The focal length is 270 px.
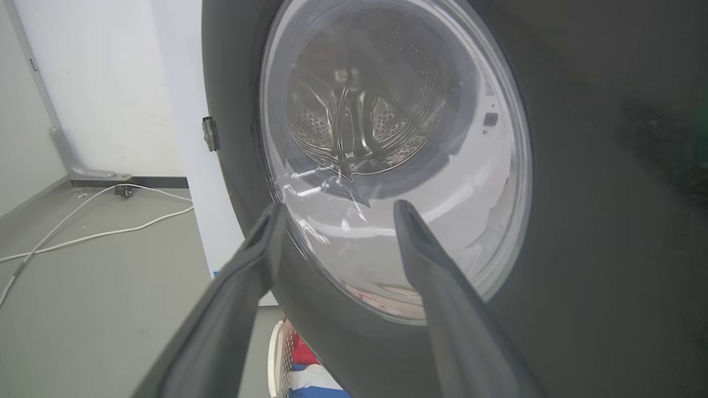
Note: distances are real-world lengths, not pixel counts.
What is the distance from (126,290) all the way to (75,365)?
18.8cm

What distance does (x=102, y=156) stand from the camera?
99.0 centimetres

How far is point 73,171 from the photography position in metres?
0.981

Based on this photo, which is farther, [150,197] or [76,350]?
[150,197]

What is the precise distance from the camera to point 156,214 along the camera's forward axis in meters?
0.941

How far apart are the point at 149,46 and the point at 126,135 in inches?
13.68

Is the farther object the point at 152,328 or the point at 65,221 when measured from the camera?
the point at 65,221

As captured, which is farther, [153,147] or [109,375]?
[153,147]

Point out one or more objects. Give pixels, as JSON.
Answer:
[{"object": "glass window", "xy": [339, 204]}]

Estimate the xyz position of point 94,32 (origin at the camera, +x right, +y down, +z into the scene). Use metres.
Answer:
(-0.774, -0.482, 0.781)

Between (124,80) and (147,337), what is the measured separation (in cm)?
79.9

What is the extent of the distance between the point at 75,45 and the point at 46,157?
0.398 metres

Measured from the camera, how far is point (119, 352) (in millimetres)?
538

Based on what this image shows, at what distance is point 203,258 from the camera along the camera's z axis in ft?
2.551

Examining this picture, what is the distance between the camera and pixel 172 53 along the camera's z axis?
344 mm

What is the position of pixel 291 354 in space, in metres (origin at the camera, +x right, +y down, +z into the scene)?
(-0.103, 0.281, 0.466)

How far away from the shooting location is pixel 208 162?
0.426 metres

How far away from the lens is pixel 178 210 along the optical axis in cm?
96.7
